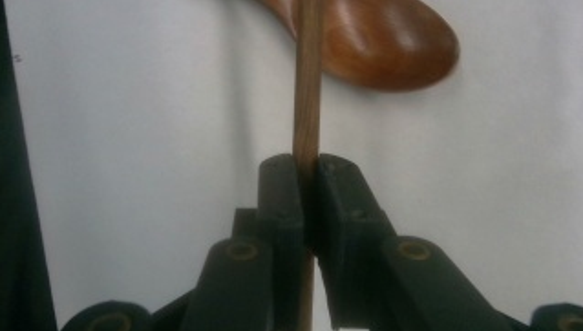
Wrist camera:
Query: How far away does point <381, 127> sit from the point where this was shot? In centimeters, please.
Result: Maybe 16.7 cm.
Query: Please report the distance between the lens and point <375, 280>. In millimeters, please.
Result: Approximately 74 mm.
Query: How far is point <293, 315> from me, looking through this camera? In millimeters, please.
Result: Somewhere near 76 mm.
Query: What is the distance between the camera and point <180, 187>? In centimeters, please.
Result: I'd estimate 15.9 cm.
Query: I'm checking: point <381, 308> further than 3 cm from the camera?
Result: Yes
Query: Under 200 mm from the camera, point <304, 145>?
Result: Yes
